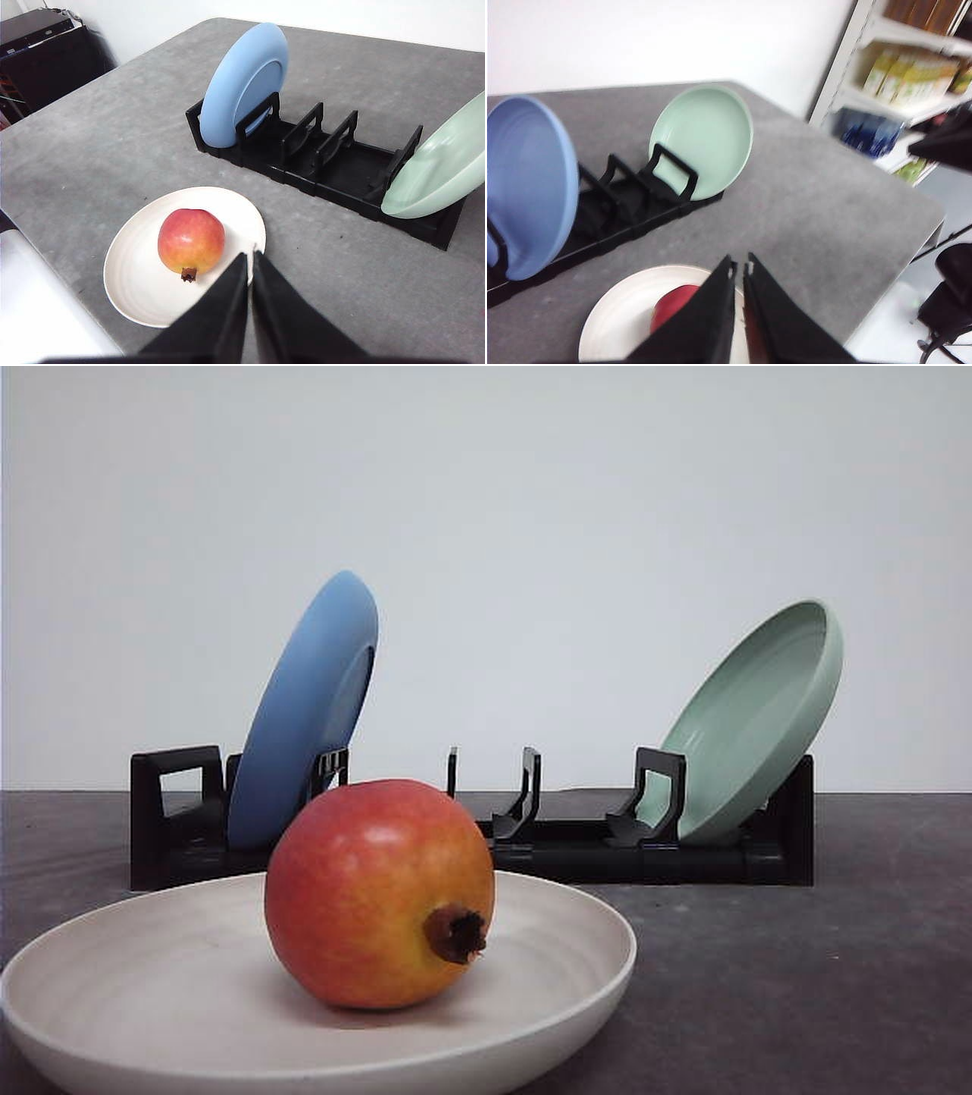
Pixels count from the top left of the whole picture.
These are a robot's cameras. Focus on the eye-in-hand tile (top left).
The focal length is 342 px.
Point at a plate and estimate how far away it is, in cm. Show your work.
Position in the image: (133, 262)
Edge pixels: (106, 291), (259, 212)
Span in the image = sqrt((259 - 106)**2 + (291 - 212)**2) = 172 px
Actual span ~ 20.3 cm
Distance from the camera = focal length * actual span / span in the image = 342 * 20.3 / 172 = 40.4 cm
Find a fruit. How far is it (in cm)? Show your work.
Position in the image: (191, 240)
Edge pixels: (170, 270), (210, 213)
Span in the image = sqrt((210 - 170)**2 + (270 - 213)**2) = 70 px
Actual span ~ 7.9 cm
Distance from the camera = focal length * actual span / span in the image = 342 * 7.9 / 70 = 38.6 cm
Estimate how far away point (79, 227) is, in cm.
51.3
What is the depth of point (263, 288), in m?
0.093
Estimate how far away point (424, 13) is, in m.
0.696
